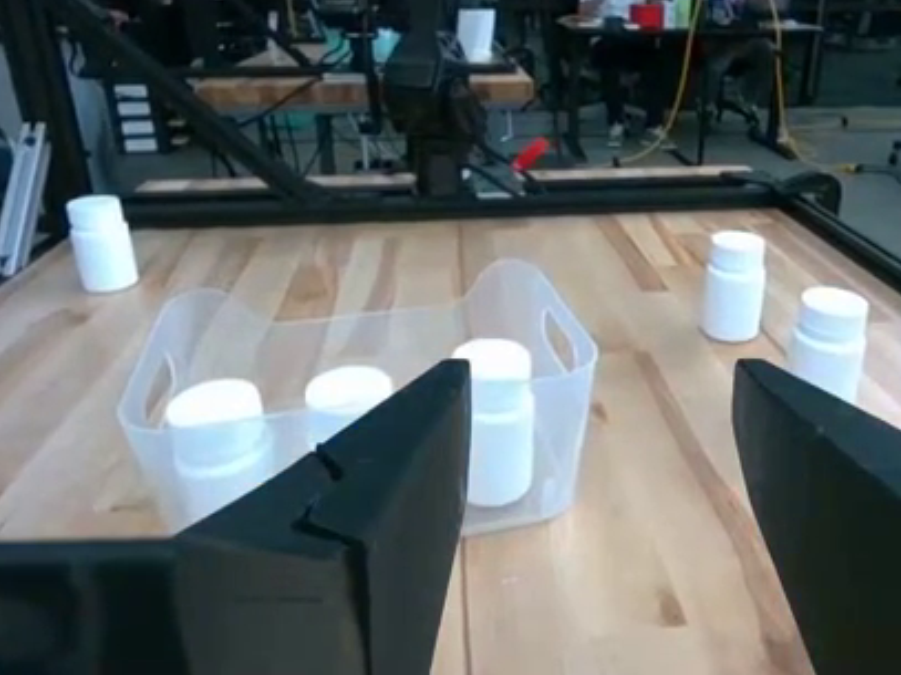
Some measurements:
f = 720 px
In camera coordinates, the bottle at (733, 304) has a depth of 49.9 centimeters.
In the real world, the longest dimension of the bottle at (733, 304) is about 7.9 centimeters.
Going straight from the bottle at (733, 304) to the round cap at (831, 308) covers 10.7 centimeters.
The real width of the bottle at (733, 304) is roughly 4.0 centimeters.
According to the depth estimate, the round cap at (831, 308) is 39.5 centimeters from the camera.
